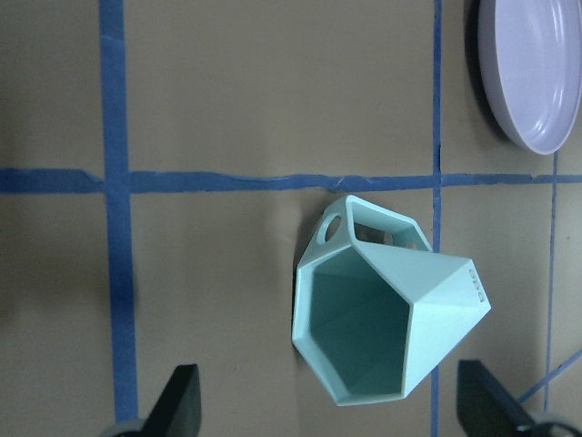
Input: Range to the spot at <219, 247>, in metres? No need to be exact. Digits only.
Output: 0.21
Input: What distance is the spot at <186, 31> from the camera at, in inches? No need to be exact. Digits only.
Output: 8
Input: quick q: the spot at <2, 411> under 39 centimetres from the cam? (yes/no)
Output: yes
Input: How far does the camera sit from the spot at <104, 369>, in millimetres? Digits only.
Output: 179
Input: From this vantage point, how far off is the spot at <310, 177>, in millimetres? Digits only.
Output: 248
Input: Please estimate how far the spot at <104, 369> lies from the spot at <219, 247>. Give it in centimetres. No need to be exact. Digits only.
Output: 7
